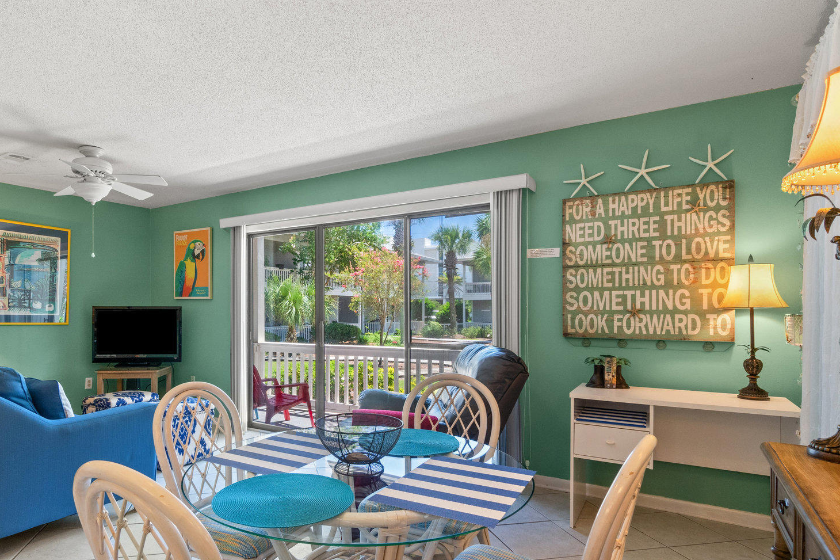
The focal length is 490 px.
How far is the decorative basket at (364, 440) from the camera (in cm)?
152.5
